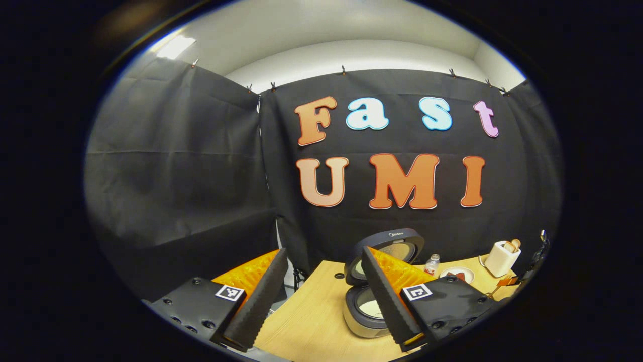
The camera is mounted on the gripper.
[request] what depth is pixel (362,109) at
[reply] about 78.3 cm
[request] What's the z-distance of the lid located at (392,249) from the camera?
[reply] about 37.0 cm
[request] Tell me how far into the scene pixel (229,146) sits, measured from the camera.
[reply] about 77.2 cm
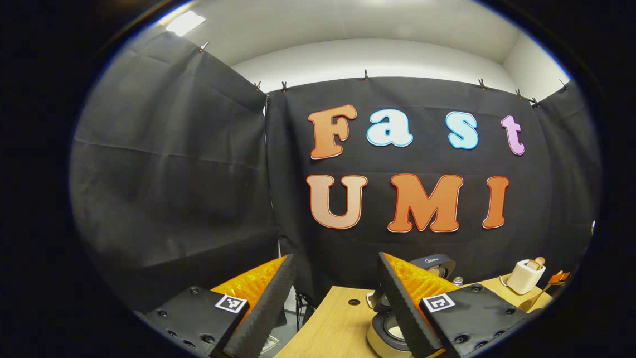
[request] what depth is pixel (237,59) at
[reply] about 144.3 cm
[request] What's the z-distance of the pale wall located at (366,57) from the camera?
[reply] about 93.5 cm
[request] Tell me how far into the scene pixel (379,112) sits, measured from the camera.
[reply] about 83.5 cm
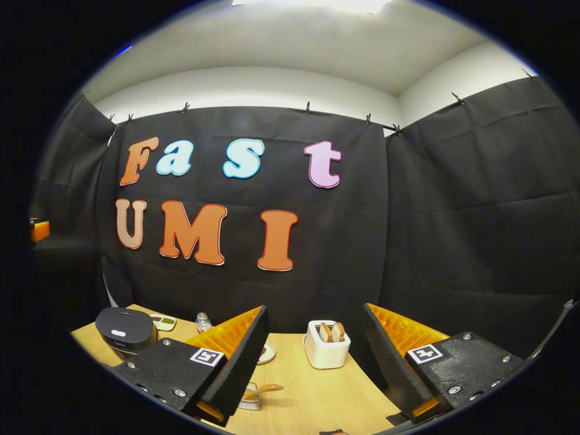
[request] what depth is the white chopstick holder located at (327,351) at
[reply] about 46.6 cm
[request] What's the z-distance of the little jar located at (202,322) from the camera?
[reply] about 56.1 cm
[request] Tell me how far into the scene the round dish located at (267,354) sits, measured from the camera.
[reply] about 56.5 cm
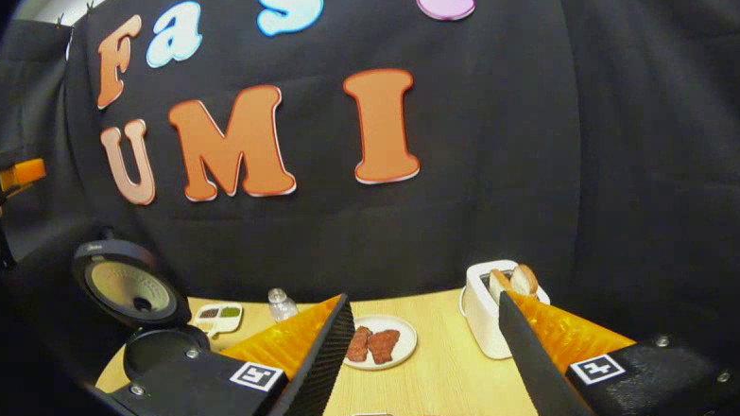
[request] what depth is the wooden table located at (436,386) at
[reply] about 47.4 cm
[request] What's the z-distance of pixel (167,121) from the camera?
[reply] about 70.3 cm
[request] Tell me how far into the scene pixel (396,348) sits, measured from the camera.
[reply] about 60.2 cm
